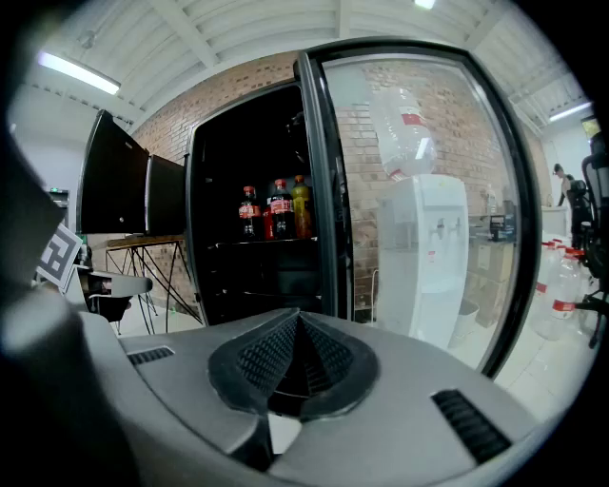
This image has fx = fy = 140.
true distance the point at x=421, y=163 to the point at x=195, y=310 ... 79.6in
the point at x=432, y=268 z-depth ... 18.6in
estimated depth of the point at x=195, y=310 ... 44.7in
